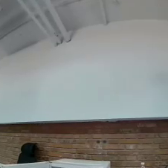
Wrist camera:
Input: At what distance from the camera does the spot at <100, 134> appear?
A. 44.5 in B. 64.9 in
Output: A.
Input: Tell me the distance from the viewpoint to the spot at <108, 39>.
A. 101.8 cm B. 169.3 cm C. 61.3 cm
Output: B.
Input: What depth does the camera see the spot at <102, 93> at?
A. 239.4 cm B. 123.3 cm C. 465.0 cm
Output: B.
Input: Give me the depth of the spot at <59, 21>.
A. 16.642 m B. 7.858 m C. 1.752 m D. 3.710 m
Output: C.
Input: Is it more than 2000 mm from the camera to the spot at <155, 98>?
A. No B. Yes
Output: A.
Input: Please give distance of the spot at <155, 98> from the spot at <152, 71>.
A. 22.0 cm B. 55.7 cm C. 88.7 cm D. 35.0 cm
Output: D.
